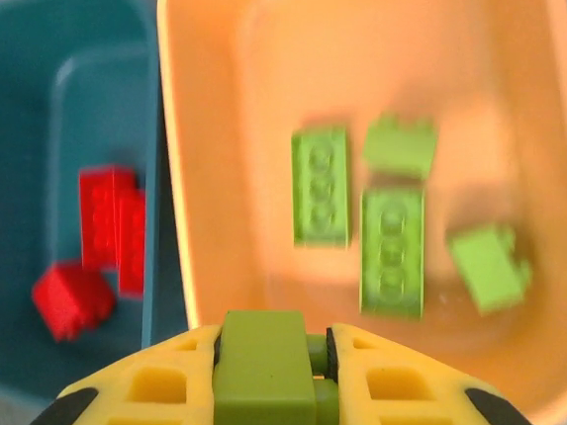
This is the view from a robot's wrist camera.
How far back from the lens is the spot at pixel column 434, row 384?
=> I'd estimate 64mm.
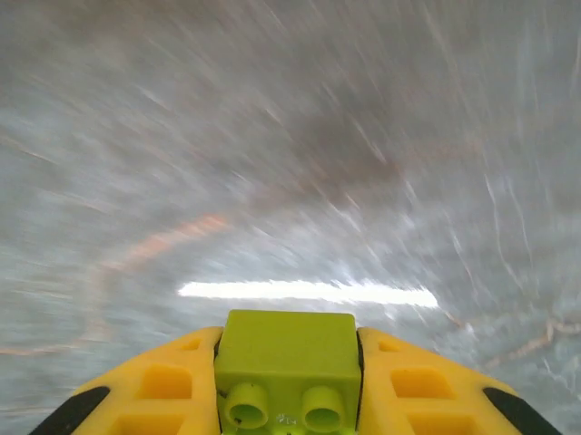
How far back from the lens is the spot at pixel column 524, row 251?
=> I'd estimate 146mm.
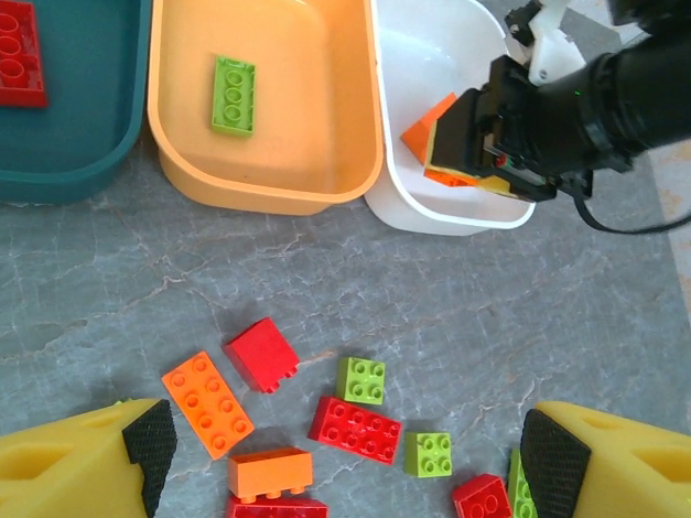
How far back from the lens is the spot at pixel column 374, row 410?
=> I'd estimate 342mm.
